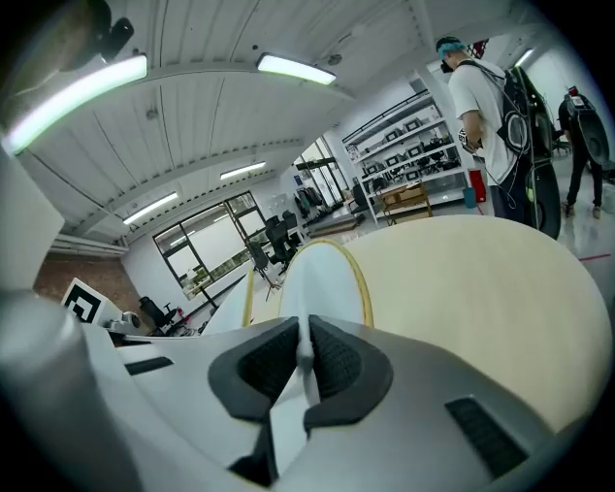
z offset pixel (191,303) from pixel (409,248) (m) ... 2.96
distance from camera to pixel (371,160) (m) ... 2.78
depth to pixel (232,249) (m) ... 4.50
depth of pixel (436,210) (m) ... 2.16
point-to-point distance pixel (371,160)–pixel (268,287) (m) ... 3.44
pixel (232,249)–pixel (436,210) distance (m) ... 5.43
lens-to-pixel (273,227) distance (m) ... 2.50
